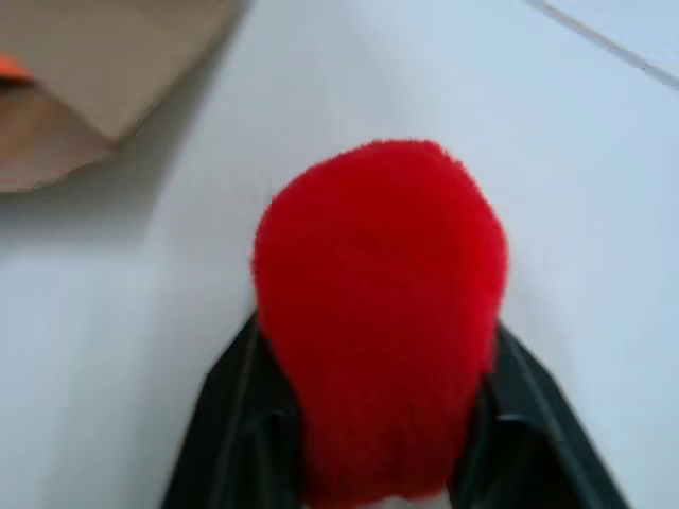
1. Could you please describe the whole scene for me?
A fuzzy red object, which looks like a soft plush item, is between the dark fingers of a gripper above a white surface. In the upper left corner there is part of a brown, cardboard-like object with a bit of orange showing at the edge. A thin line or seam crosses the white surface in the upper right.
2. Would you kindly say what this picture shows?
It shows a fuzzy red object between dark gripper fingers over a white surface, with part of a brown, cardboard-like item in the corner.
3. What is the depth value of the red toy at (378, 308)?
Approx. 0.059 m.
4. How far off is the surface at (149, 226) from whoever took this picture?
Approx. 0.103 m.
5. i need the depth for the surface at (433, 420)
Approx. 0.058 m.
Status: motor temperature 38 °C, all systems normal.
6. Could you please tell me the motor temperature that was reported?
It is 38 °C.
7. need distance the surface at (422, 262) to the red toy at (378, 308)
Approx. 0.009 m.
